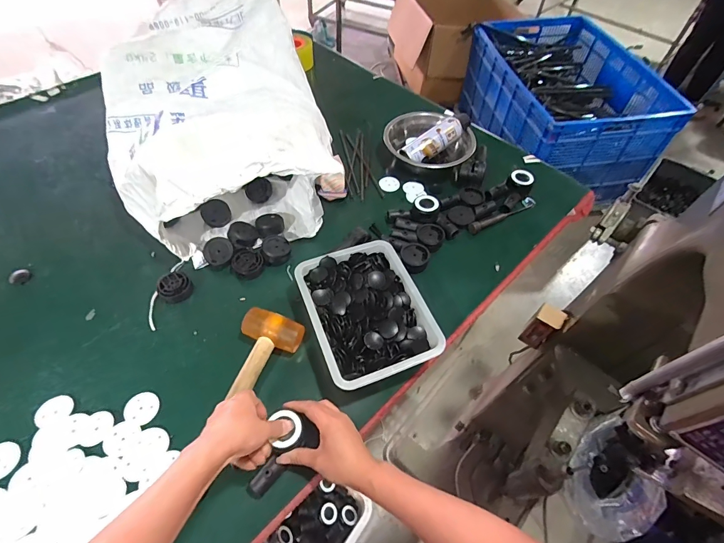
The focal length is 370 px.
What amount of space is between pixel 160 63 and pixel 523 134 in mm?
1431

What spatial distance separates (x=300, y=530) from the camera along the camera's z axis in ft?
3.122

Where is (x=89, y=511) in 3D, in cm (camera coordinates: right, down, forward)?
(-34.4, 30.3, 47.1)

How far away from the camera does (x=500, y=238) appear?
0.767 m

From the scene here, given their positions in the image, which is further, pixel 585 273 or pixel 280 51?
pixel 585 273

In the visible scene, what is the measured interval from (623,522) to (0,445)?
895 millimetres

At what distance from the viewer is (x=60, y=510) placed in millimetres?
469

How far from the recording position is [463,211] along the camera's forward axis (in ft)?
2.542

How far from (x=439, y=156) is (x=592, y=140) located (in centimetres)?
105.7

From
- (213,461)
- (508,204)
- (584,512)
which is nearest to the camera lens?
(213,461)

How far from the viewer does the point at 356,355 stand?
22.76 inches

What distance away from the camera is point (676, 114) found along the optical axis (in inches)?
59.09

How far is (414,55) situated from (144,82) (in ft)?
5.630

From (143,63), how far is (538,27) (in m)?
1.970

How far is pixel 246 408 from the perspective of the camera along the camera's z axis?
17.61 inches

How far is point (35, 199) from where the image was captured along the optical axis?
0.780 m

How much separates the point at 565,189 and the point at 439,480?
3.196ft

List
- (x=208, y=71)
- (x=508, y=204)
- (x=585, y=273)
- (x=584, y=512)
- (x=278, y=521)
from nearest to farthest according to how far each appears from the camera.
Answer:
(x=278, y=521)
(x=584, y=512)
(x=208, y=71)
(x=508, y=204)
(x=585, y=273)

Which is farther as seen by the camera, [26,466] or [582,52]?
[582,52]

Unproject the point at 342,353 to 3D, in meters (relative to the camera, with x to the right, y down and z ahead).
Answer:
(-0.029, 0.126, 0.572)

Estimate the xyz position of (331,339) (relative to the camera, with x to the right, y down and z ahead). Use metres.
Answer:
(-0.048, 0.107, 0.586)

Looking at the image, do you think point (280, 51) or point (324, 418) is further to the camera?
point (280, 51)

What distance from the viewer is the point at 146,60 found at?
808 millimetres
